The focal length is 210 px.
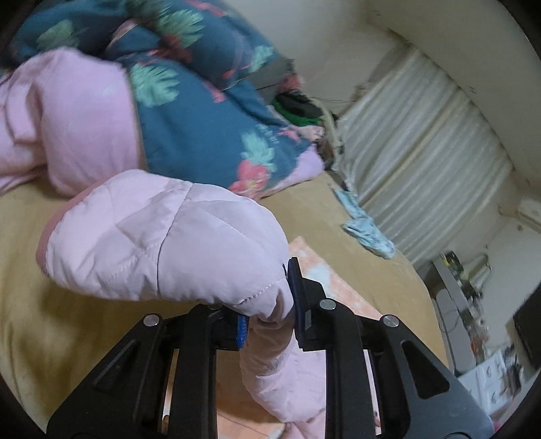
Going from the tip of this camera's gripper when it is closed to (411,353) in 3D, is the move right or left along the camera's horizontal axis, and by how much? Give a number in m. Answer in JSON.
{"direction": "right", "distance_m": 0.048}

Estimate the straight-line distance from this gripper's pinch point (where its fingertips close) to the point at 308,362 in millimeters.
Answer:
264

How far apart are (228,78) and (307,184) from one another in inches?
30.28

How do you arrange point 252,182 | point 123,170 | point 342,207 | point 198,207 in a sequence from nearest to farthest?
point 198,207
point 123,170
point 252,182
point 342,207

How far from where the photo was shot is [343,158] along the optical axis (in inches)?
94.66

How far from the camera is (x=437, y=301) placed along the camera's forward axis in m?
1.616

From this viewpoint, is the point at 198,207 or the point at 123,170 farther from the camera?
the point at 123,170

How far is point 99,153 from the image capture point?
21.5 cm

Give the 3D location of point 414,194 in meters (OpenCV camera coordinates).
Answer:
(1.799, -0.265, 2.148)

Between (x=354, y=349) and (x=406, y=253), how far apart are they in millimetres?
2987

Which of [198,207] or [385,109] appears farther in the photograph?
[385,109]

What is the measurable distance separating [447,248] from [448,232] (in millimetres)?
238

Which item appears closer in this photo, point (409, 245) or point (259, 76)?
point (259, 76)

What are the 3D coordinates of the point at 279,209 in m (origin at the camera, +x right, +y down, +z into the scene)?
(0.029, -0.017, 0.682)

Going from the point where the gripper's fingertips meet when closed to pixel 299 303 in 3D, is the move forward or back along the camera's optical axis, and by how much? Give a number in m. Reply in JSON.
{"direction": "back", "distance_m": 0.052}

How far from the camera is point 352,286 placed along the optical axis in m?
0.618

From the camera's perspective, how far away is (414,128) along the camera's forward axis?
6.294 feet

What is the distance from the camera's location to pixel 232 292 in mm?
72

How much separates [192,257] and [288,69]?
1.974 metres

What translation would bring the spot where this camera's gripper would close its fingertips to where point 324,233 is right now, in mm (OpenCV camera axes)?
(205, 34, 643)

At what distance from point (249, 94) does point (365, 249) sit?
85.1 centimetres

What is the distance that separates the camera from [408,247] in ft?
7.669

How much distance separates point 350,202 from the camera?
1.324 m

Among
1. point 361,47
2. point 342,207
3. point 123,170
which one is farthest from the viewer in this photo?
point 361,47

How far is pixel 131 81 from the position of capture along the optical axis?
23.7cm

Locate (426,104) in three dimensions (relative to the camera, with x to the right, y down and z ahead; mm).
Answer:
(1926, -1364, 1746)

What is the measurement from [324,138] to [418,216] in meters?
1.606
